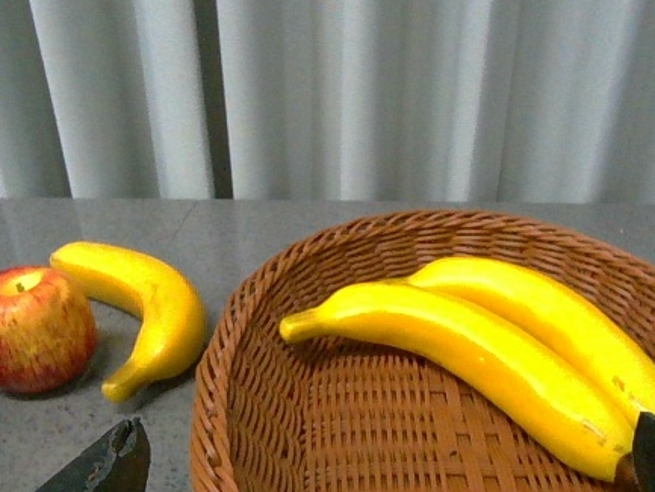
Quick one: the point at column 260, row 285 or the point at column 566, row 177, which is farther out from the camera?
the point at column 566, row 177
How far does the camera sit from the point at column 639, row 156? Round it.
65 cm
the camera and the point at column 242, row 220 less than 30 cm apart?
no
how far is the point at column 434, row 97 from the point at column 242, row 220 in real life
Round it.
23 cm
